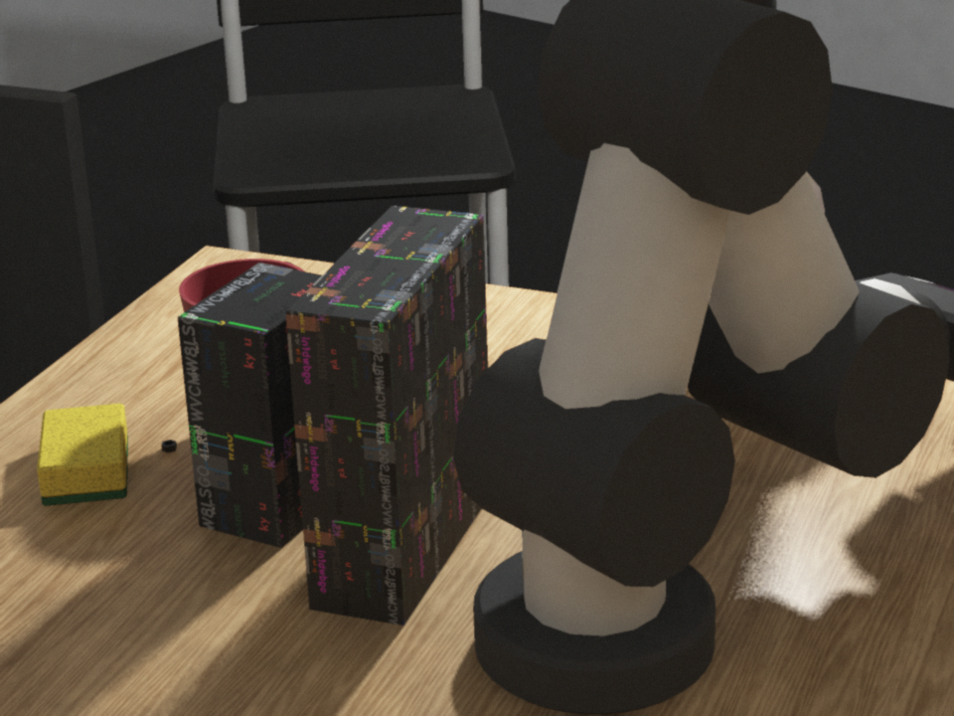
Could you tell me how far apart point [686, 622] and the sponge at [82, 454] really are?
~43.9 cm
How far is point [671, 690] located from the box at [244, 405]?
Just about 32.0 cm.
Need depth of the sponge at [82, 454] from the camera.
Approximately 134.2 cm.
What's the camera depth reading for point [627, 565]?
That's 107.6 cm.
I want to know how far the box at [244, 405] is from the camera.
I'd say 124.7 cm.
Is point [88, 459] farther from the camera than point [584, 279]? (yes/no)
Yes.
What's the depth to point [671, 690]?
It's 111.9 cm away.
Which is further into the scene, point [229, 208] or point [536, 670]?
Farther: point [229, 208]
